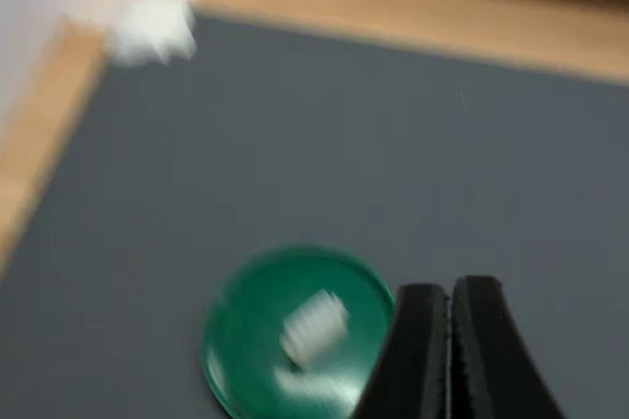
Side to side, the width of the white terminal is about 0.033 metres.
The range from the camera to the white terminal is 0.373 metres.
